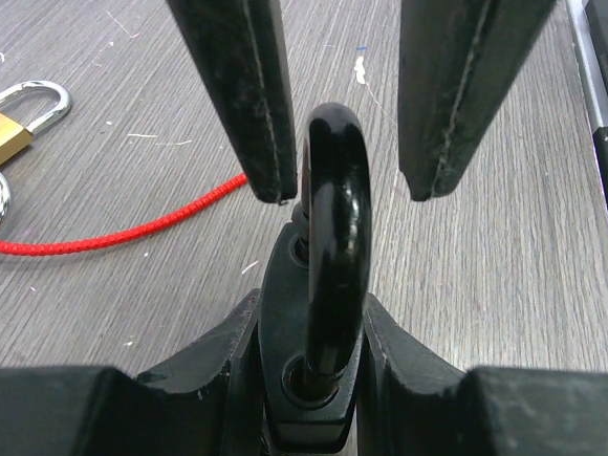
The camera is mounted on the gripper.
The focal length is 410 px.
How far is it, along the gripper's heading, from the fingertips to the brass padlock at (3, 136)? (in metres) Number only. 0.105
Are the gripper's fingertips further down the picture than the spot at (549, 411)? no
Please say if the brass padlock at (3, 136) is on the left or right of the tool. left
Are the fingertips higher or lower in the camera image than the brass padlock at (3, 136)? lower
